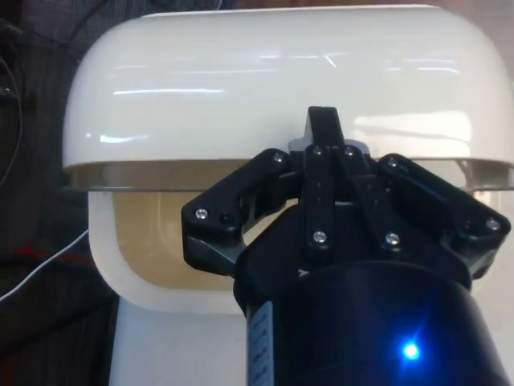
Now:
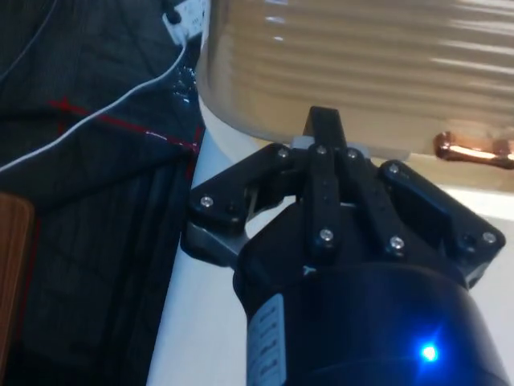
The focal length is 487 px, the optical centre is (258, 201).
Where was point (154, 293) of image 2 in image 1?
out of view
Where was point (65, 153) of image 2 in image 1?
[31, 295]
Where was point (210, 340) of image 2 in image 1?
out of view
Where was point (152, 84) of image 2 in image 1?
hidden
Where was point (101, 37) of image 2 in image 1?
[59, 184]
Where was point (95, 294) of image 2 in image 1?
out of view
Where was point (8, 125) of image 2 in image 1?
out of view
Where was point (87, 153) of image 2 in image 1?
[53, 293]
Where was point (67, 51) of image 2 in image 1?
[28, 201]
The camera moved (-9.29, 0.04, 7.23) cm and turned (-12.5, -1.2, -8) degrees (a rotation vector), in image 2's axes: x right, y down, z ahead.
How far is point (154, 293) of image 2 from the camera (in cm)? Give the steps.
Match in image 1: out of view, so can't triangulate
Estimated depth: about 141.4 cm
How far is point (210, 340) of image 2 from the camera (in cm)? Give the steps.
Match in image 1: out of view, so can't triangulate
Estimated depth: about 56.2 cm
